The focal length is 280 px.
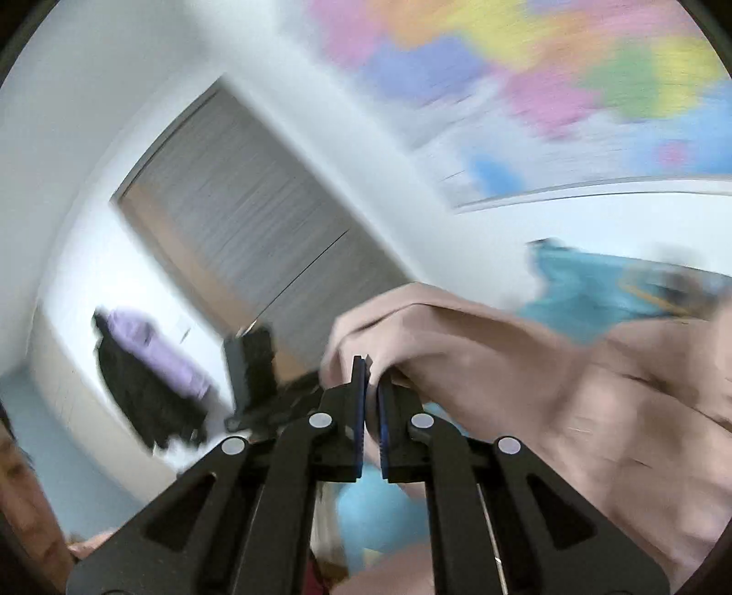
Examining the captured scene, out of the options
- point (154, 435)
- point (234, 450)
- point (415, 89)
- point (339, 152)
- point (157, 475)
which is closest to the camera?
point (234, 450)

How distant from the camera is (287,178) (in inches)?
48.20

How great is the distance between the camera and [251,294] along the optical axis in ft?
4.260

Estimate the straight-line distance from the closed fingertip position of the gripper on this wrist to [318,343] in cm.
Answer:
129.2

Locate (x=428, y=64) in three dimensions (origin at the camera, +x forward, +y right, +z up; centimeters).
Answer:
(27.0, 7.9, 30.0)

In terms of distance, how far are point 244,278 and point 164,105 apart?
1182mm

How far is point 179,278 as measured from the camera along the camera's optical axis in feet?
4.040

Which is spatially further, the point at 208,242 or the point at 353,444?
the point at 208,242

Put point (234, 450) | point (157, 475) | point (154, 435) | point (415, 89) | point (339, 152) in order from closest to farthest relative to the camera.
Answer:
point (234, 450), point (415, 89), point (339, 152), point (154, 435), point (157, 475)

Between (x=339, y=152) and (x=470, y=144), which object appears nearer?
(x=470, y=144)

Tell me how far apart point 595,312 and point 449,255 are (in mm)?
567

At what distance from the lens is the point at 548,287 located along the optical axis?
0.413m

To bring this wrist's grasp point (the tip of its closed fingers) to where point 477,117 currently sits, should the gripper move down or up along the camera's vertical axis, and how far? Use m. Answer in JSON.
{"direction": "up", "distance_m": 0.269}

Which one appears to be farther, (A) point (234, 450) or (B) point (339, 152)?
(B) point (339, 152)

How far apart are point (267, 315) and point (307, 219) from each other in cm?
50.2

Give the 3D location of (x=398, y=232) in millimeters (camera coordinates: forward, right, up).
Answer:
(1140, 125, 261)

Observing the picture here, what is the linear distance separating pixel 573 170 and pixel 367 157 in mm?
598

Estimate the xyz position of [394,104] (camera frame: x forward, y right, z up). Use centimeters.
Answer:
(41.4, 4.6, 33.6)

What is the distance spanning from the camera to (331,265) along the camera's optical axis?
132.4 centimetres

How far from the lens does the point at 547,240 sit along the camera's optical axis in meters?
0.373

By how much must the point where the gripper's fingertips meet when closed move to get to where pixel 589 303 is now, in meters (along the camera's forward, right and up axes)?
(0.180, 0.310, 0.026)

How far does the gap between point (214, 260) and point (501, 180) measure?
1298 millimetres

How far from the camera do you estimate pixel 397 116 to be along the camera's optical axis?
440 millimetres

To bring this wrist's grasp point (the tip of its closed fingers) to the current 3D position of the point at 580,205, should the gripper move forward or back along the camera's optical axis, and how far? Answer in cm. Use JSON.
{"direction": "forward", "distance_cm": 13.1}

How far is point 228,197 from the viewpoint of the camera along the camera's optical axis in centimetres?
120.0

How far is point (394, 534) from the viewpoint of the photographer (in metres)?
0.250

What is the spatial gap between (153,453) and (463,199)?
6.142ft
